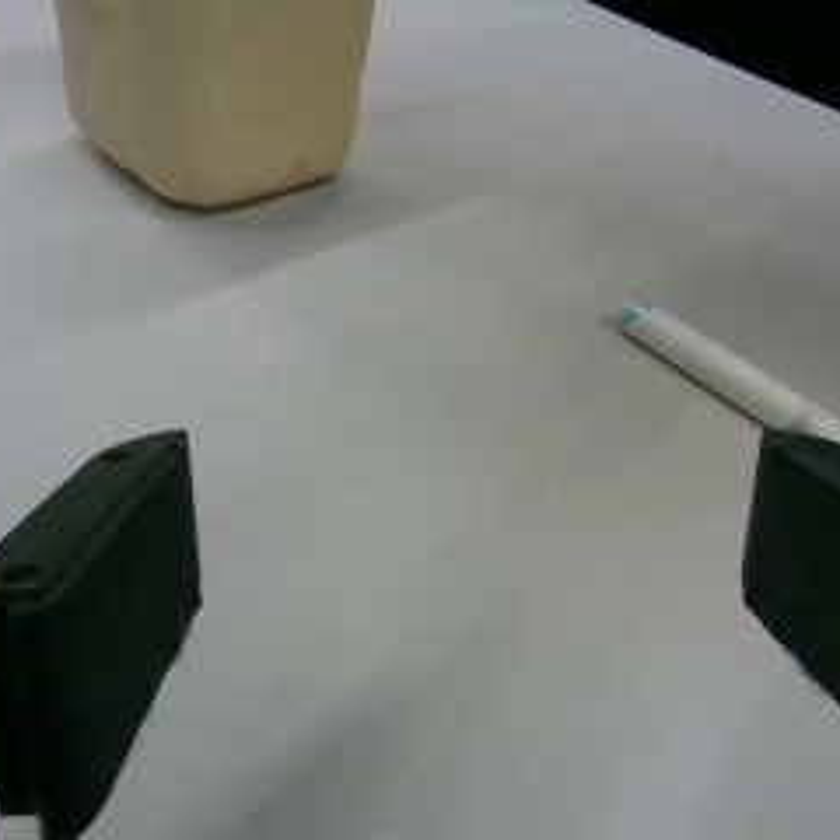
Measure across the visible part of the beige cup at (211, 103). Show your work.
True span ≈ 9.6 cm
Edges: (71, 103), (355, 103)
Span in pixels = 355 - 71 = 284 px
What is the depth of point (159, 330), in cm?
21.1
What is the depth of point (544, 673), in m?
0.156
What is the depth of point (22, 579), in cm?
6.6
